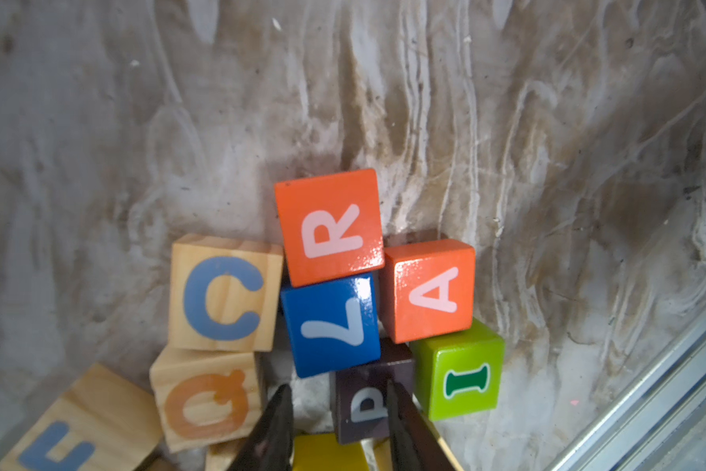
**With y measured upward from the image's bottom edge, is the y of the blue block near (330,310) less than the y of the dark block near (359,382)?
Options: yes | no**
no

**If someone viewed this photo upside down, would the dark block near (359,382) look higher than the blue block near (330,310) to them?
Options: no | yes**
yes

